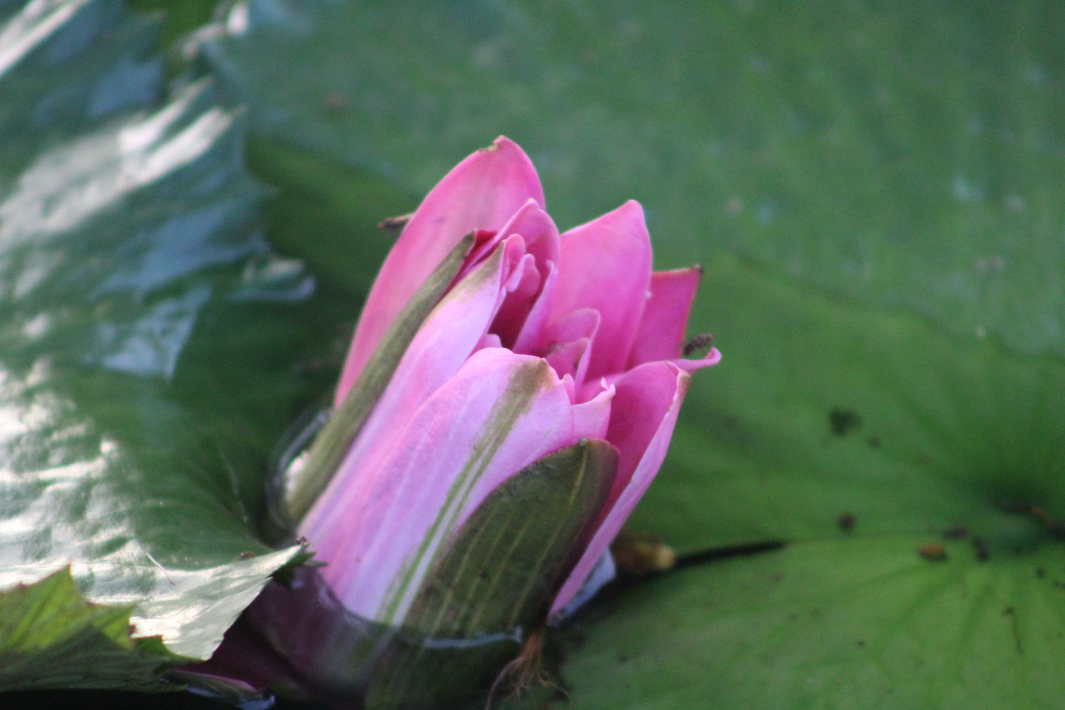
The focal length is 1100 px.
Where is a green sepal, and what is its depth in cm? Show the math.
Position in the image: (367, 389)
Opposite edges: (280, 524), (472, 232)
Apparent span = √((472 - 280)² + (524 - 232)²) = 349 px
True span ≈ 4.8 cm
Distance from the camera = focal length × true span / apparent span = 1100 × 4.8 / 349 = 15.1 cm
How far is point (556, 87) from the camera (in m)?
0.223
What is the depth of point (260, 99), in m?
0.226
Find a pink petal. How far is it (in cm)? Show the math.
Position in the image: (422, 374)
Opposite edges: (305, 533), (520, 237)
Apparent span = √((520 - 305)² + (533 - 237)²) = 366 px
True span ≈ 4.6 cm
Distance from the camera = focal length × true span / apparent span = 1100 × 4.6 / 366 = 13.8 cm
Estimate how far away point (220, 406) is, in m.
0.181
